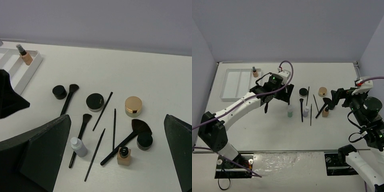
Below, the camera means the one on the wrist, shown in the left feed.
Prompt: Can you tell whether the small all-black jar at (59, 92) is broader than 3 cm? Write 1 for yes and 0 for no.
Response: 1

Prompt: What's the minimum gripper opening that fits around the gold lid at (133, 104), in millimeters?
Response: 52

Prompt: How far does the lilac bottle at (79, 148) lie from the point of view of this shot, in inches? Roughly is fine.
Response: 16

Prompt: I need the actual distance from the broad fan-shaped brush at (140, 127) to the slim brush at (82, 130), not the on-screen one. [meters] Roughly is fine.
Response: 0.19

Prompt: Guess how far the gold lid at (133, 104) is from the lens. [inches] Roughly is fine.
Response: 20

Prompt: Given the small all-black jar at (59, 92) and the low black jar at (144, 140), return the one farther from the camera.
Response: small all-black jar

